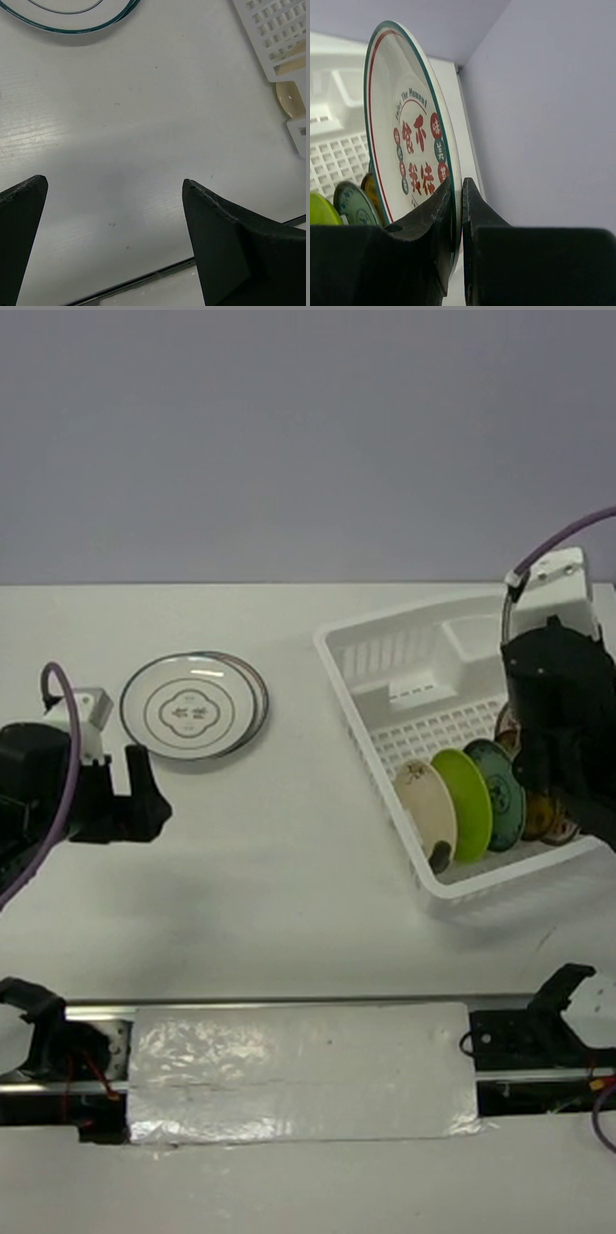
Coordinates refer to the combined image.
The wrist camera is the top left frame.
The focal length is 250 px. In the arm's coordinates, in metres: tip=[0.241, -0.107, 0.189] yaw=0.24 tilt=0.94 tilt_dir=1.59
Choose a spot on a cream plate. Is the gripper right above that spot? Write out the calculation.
Cream plate: at (292, 95)
Spot straight below the gripper: (79, 171)
Offset right in the image ≈ 0.312 m
Offset up in the image ≈ 0.115 m
Image right, in the arm's axes = (cos(yaw), sin(yaw)) = (cos(0.24), sin(0.24)) = (0.971, 0.238)
Image up, in the arm's axes = (-sin(yaw), cos(yaw)) = (-0.238, 0.971)
Move = offset right · image right + offset up · image up = 0.312 · (0.971, 0.238) + 0.115 · (-0.238, 0.971) = (0.276, 0.186) m
New position = tip + move = (0.241, -0.107) + (0.276, 0.186) = (0.517, 0.079) m
Distance to move = √(0.276² + 0.186²) = 0.333 m
Lined up (within 0.02 m)? 0.333 ≥ 0.02, so no
